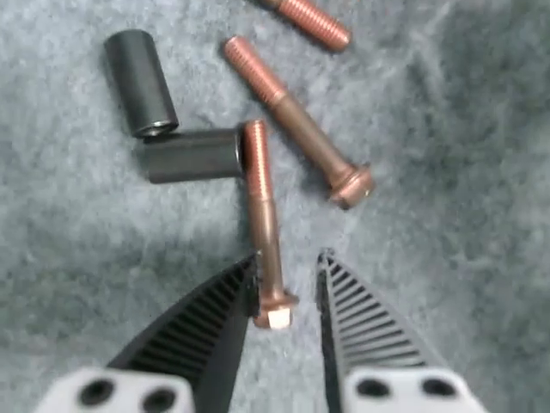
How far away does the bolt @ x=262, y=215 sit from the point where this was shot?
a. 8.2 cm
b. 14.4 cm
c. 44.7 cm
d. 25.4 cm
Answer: b.
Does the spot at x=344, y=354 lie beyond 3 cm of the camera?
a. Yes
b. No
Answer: a.
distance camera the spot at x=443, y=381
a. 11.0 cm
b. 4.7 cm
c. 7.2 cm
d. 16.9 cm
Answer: c.
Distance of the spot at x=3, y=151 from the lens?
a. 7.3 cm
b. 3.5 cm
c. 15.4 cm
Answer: c.
